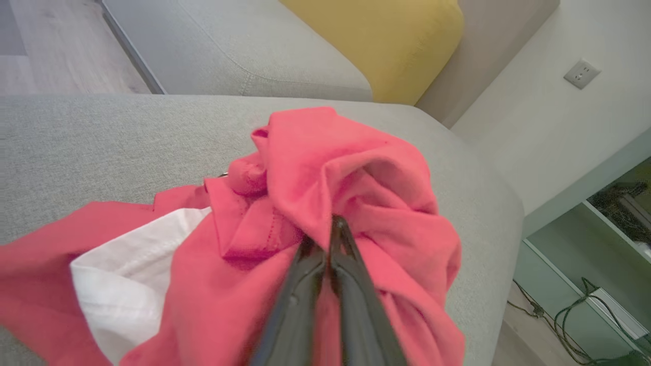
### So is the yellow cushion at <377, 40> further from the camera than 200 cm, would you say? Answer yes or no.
no

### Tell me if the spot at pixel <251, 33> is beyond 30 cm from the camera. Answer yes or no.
yes

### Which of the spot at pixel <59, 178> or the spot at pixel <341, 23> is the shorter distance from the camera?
spot at pixel <59, 178>

